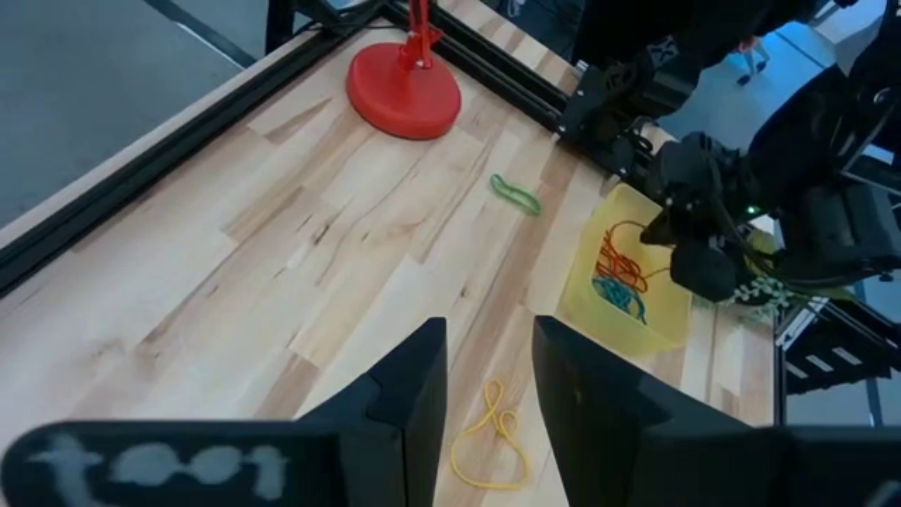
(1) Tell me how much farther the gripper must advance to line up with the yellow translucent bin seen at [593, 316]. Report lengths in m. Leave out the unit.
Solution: 0.352
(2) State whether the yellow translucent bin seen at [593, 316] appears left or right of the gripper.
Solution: right
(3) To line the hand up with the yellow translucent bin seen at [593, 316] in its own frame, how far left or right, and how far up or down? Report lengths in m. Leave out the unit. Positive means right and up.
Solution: 0.142, -0.175
